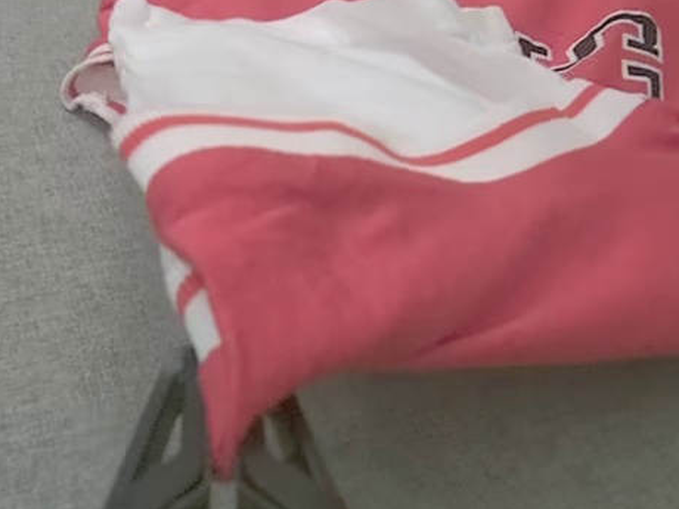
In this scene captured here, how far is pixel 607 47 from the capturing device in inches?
10.36

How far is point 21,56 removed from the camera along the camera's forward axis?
23.0cm

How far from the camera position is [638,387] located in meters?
0.176

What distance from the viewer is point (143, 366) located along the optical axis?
0.496ft

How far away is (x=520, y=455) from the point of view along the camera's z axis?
156 mm

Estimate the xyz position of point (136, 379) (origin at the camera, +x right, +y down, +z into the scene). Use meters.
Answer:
(-0.043, 0.027, 0.148)

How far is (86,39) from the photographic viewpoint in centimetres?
24.5

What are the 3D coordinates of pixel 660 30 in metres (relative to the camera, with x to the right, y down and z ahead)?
(0.111, -0.078, 0.278)

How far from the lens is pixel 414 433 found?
0.154 meters

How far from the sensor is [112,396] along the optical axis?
14.5 centimetres

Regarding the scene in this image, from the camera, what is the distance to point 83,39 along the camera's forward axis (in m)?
0.245

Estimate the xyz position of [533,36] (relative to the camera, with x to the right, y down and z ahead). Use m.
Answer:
(0.067, -0.077, 0.275)
